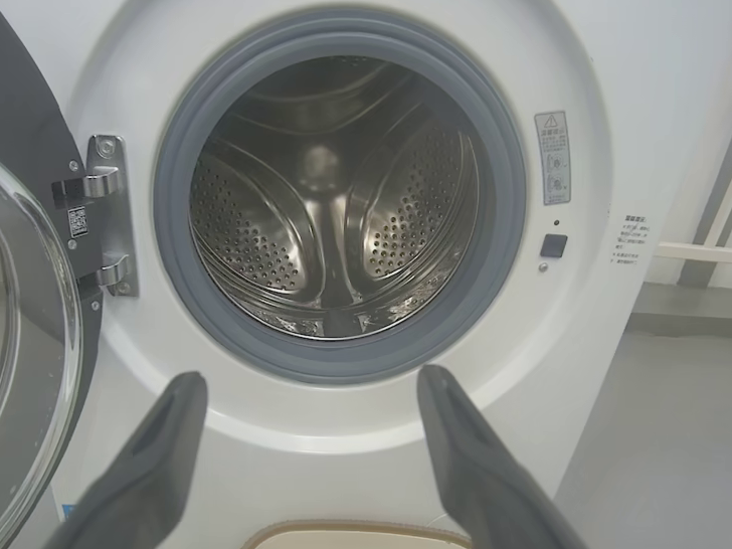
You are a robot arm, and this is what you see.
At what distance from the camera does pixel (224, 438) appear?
~505 mm

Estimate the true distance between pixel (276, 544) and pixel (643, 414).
~800 mm

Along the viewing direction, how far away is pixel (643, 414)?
~1003 mm

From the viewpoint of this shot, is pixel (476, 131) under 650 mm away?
Yes

